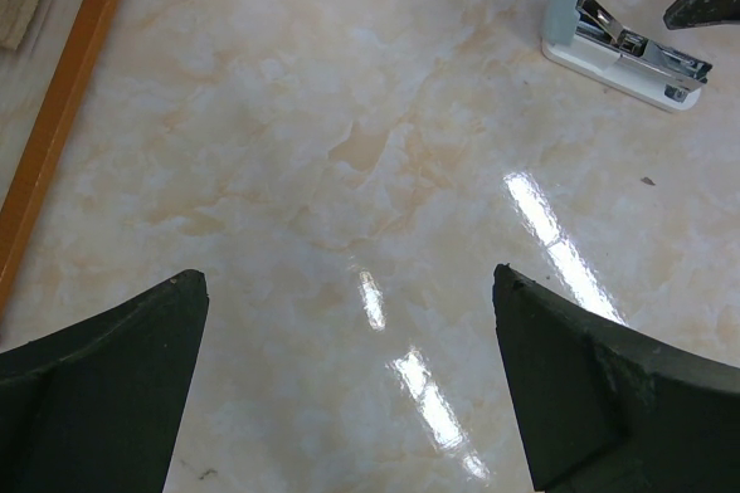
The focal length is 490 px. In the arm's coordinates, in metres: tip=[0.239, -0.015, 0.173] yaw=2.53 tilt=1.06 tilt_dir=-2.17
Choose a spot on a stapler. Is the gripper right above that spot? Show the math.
Stapler: pixel (584, 38)
Spot straight below the gripper: (353, 296)
Gap right in the picture: about 0.144 m
Gap up in the picture: about 0.157 m
Picture right, in the arm's axes = (cos(yaw), sin(yaw)) = (cos(2.53), sin(2.53)) = (-0.819, 0.574)
Picture up, in the arm's axes = (-sin(yaw), cos(yaw)) = (-0.574, -0.819)
Move = gap right * picture right + gap up * picture up = 0.144 * (-0.819, 0.574) + 0.157 * (-0.574, -0.819) = (-0.208, -0.046) m
New position = tip + move = (0.239, -0.015) + (-0.208, -0.046) = (0.031, -0.061) m
Distance to move = sqrt((-0.208)^2 + (-0.046)^2) = 0.213 m
Lined up (within 0.02 m)? 0.213 >= 0.02, so no
